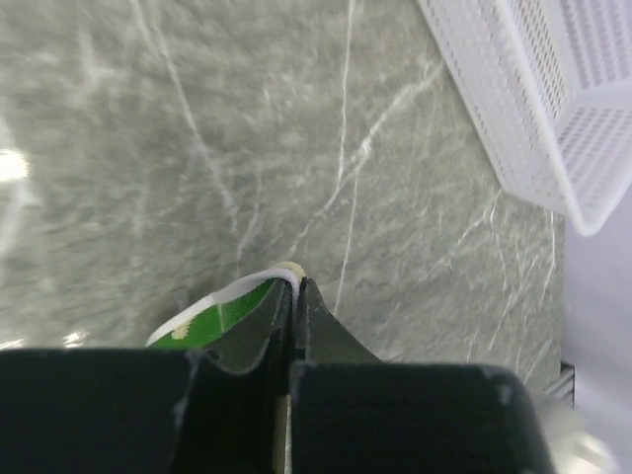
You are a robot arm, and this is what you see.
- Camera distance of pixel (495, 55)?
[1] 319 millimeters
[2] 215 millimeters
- 1
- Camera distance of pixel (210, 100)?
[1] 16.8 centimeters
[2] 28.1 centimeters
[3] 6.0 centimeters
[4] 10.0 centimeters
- 2
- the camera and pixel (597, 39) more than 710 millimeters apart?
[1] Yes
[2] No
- 2
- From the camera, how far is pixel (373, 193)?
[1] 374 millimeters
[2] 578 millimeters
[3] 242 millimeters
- 1
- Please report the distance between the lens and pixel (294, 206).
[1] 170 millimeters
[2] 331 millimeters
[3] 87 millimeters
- 2
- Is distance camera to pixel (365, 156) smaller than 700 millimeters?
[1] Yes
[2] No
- 1
